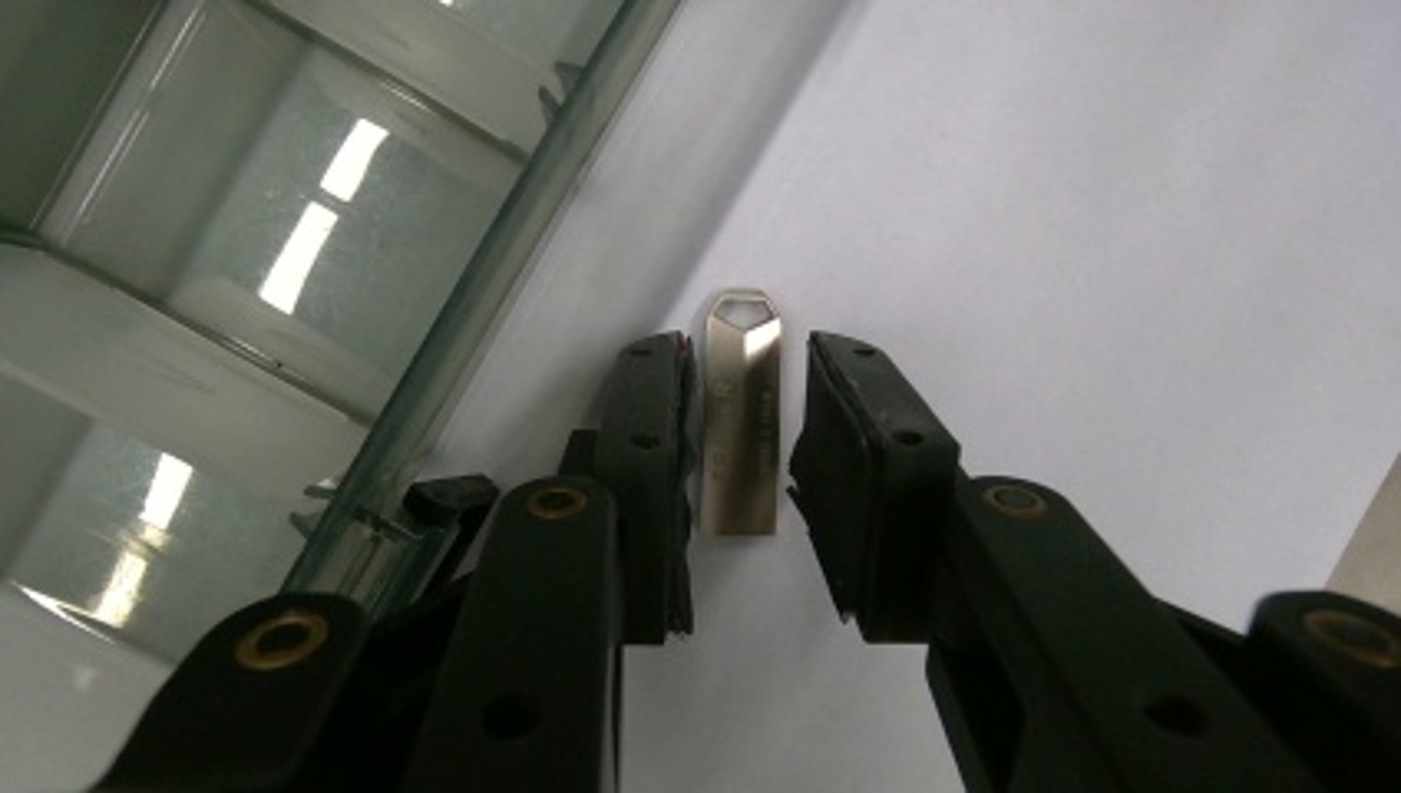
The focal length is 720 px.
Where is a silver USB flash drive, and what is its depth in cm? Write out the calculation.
Position in the image: (745, 417)
Endpoints: (741, 292), (741, 533)
Apparent size = 533 - 292 = 241 px
Actual size ≈ 3.7 cm
Distance from the camera = focal length * actual size / apparent size = 720 * 3.7 / 241 = 11.1 cm
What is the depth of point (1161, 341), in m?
0.124
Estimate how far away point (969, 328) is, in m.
0.120
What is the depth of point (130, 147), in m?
0.105
